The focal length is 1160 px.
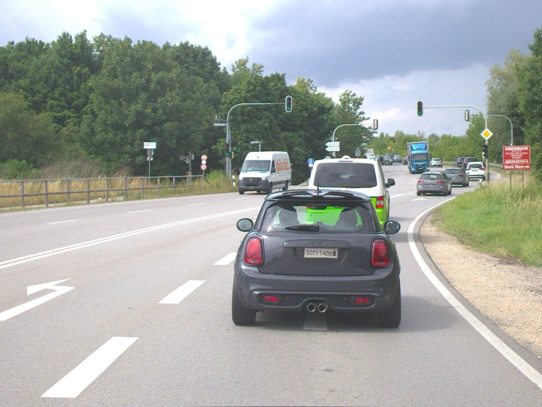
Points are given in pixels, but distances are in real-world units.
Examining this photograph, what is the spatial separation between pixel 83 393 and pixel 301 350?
2808mm

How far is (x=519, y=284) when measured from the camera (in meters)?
17.8

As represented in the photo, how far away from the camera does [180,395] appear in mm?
8170

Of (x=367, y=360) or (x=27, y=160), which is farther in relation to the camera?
(x=27, y=160)

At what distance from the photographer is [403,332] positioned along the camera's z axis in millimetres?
11438

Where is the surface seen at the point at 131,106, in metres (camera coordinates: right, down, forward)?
(-9.33, -6.45, 77.75)

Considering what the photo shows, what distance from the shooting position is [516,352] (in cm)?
1046

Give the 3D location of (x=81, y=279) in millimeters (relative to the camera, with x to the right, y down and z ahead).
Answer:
(-2747, 1093, 16832)

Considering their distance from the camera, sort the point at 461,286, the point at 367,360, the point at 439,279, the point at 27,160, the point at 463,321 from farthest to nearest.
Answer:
1. the point at 27,160
2. the point at 439,279
3. the point at 461,286
4. the point at 463,321
5. the point at 367,360

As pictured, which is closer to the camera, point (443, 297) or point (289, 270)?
point (289, 270)

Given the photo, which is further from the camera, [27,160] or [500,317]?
[27,160]

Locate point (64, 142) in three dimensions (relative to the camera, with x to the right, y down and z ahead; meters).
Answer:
(-13.40, -3.94, 75.44)

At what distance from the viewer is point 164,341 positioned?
1088 cm

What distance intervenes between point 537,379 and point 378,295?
2.41 meters

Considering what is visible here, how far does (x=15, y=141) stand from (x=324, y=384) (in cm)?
6458

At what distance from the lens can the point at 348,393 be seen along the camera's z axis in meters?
8.49

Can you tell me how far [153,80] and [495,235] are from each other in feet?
170

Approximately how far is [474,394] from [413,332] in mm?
3332

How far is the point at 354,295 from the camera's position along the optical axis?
36.8 ft

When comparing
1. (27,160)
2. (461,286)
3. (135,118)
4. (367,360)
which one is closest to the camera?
(367,360)

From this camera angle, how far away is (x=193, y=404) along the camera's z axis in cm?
798

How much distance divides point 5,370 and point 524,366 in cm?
426

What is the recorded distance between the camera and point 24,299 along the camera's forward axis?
14.2 m
